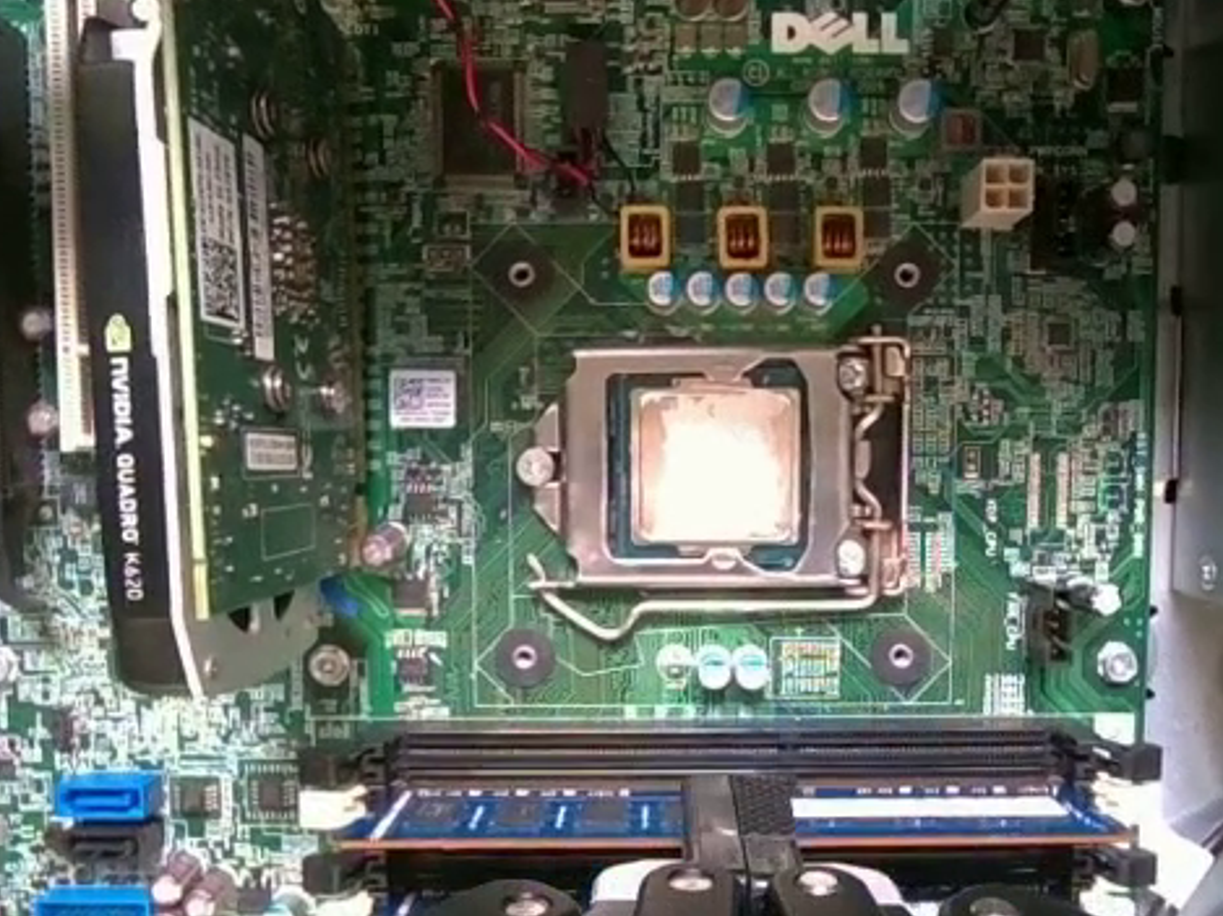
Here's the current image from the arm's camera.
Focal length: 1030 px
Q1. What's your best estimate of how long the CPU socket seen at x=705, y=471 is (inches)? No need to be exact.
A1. Around 3 inches

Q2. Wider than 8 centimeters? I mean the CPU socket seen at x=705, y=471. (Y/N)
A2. N

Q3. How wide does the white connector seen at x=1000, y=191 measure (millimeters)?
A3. Around 13 millimeters

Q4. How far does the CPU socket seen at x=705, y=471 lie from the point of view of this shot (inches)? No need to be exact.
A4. Around 8 inches

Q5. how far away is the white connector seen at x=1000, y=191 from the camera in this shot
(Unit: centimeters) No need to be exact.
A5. Around 19 centimeters

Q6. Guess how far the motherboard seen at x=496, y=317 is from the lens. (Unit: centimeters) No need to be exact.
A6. Around 20 centimeters

